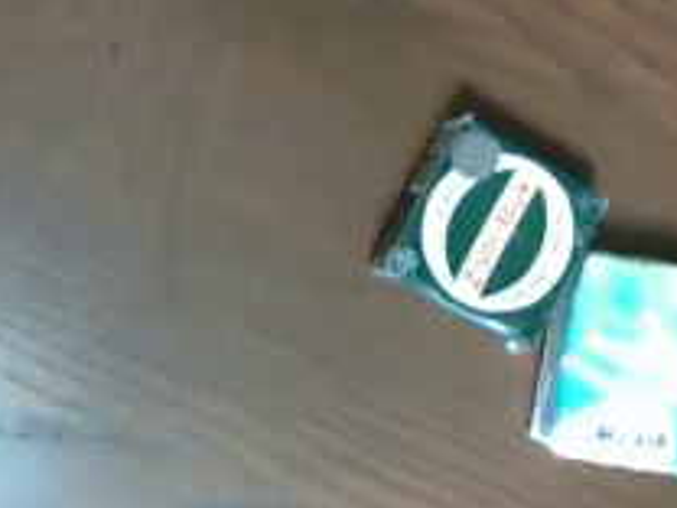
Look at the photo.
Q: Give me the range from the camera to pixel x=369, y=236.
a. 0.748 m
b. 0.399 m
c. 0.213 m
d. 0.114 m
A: b
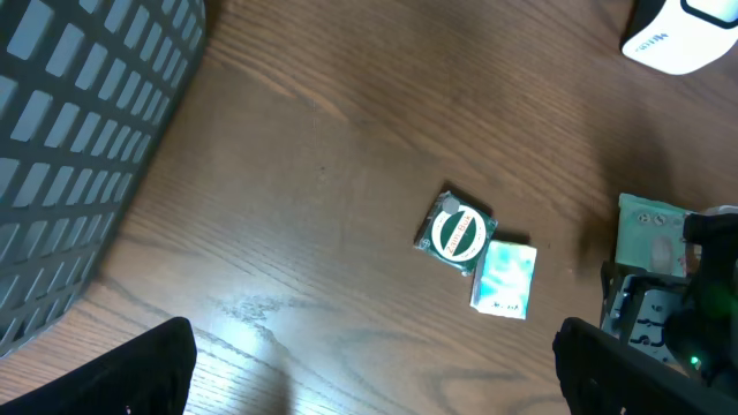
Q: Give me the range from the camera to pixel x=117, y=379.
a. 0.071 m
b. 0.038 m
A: a
